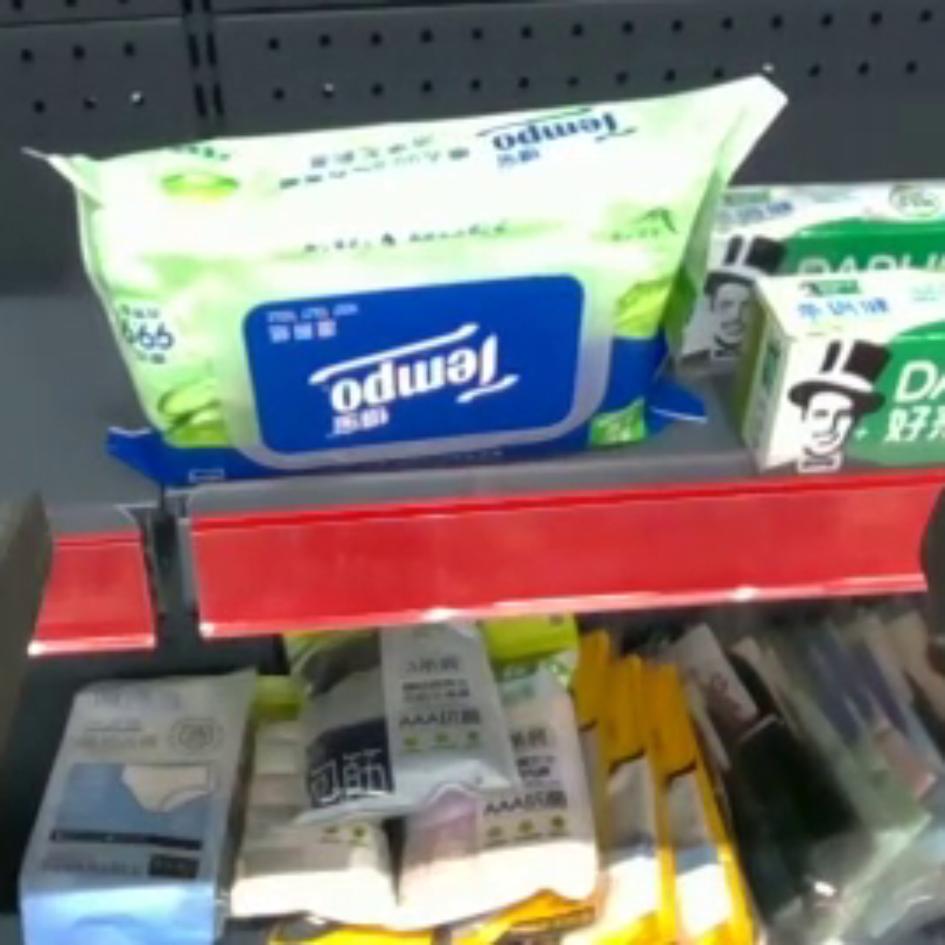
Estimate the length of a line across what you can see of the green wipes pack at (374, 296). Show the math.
True size: about 17.7 cm
Edges: (112, 327), (703, 259)
Size in the image = sqrt((703 - 112)^2 + (327 - 259)^2) = 595 px
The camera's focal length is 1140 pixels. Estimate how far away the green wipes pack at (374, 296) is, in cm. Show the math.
Depth = focal length * true size / size in the image = 1140 * 17.7 / 595 = 33.9 cm
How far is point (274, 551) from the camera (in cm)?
37.4
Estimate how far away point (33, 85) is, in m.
0.548
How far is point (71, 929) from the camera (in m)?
0.718
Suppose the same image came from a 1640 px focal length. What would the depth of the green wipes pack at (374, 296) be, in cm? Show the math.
Depth = focal length * true size / size in the image = 1640 * 17.7 / 595 = 48.8 cm
